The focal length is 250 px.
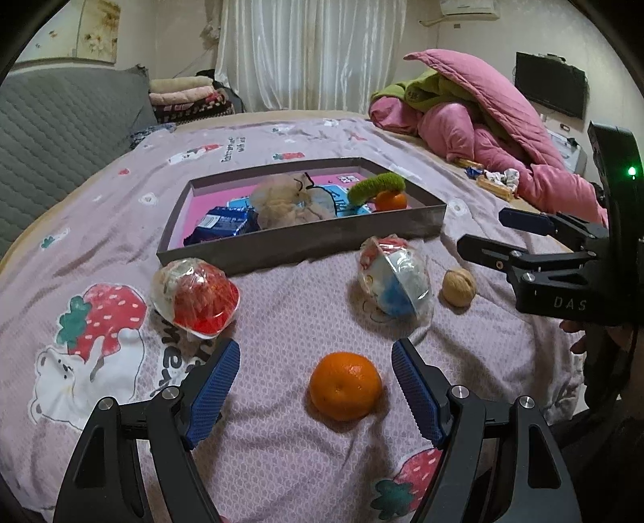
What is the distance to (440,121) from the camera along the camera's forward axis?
1.955 feet

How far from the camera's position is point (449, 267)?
227mm

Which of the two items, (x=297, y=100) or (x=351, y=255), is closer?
(x=351, y=255)

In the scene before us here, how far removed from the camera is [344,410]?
113mm

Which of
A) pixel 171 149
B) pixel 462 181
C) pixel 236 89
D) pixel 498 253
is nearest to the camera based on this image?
pixel 498 253

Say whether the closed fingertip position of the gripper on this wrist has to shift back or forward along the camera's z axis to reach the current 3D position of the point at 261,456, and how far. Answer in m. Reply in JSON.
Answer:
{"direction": "back", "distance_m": 0.026}

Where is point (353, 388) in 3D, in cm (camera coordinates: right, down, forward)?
(1.8, 5.6, 11.5)

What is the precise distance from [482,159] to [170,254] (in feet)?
2.468

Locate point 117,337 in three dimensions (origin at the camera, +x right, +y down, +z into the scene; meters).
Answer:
(-0.157, 0.048, 0.144)

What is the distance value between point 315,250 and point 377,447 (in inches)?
6.69

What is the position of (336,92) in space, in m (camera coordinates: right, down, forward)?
(0.214, -2.126, 2.299)

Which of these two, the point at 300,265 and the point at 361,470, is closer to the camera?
the point at 361,470

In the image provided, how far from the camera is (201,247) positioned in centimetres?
18.7

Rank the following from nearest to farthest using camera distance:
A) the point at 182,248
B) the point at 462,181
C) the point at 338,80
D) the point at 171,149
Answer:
the point at 182,248 → the point at 462,181 → the point at 171,149 → the point at 338,80

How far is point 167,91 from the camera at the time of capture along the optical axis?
1.183 m

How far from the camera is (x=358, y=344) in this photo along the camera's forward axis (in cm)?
16.3

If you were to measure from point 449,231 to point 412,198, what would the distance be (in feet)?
0.236

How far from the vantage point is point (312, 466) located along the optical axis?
0.335 feet

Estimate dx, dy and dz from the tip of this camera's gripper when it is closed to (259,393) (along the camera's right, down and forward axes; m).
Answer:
(-0.035, 0.035, 0.003)

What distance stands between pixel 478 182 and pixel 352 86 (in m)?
2.747

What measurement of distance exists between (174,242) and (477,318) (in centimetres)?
29.7

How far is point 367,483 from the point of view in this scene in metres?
0.095

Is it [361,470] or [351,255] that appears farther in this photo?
[351,255]

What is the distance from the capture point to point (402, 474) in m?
0.099

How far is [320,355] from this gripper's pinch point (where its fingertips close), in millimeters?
30

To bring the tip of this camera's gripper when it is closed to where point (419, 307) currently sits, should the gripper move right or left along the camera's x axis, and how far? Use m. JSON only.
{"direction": "right", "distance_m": 0.068}

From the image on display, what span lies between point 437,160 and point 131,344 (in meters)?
0.768
